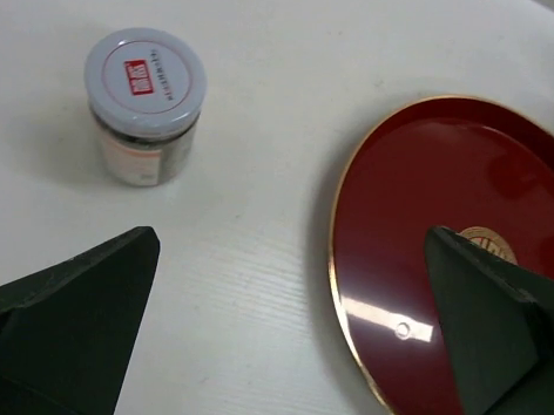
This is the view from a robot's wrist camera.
Prompt: Which is farther from the spot the photo was taken from, the spot at pixel [5, 46] or the spot at pixel [515, 35]?
Response: The spot at pixel [515, 35] is the farther one.

Prompt: The spot at pixel [227, 65] vs the spot at pixel [177, 238]: how much deeper into the scene is the first?
Response: Approximately 4.9 centimeters.

Prompt: what depth is the spot at pixel [324, 279] at
Response: Looks like 33.8 centimeters.

Prompt: If I'm looking through this camera, how far away is the spot at pixel [404, 106]?
Response: Its depth is about 37.2 centimeters.

Prompt: I need to know: is the spot at pixel [69, 201] over 20 centimeters from the camera?
Response: yep

Prompt: What distance is there between the spot at pixel [177, 238] and the spot at pixel [515, 35]?
Response: Close to 42.6 centimeters.

Prompt: Checking: how far is the spot at pixel [5, 46] from the spot at pixel [324, 279]?
Response: Straight line: 28.0 centimeters.

Prompt: Distance between the spot at pixel [69, 201] and the spot at pixel [227, 65] please
Response: It comes to 15.8 centimeters.

